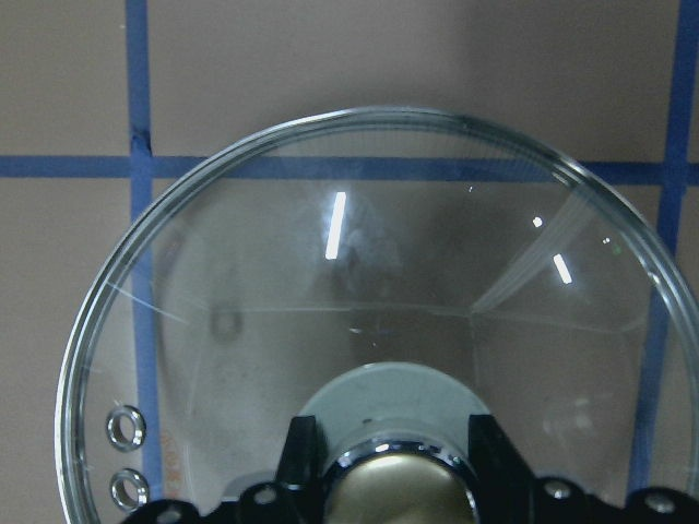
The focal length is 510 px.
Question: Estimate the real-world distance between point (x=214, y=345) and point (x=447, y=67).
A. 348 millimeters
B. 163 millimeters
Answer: B. 163 millimeters

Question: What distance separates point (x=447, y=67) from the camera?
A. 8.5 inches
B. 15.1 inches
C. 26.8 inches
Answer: A. 8.5 inches

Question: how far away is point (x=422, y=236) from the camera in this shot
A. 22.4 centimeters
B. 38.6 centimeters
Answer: A. 22.4 centimeters

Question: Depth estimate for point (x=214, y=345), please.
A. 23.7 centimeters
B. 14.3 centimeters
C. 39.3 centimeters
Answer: A. 23.7 centimeters

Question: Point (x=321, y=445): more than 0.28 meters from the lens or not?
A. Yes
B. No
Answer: B. No

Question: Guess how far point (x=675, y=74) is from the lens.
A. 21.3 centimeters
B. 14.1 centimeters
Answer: A. 21.3 centimeters

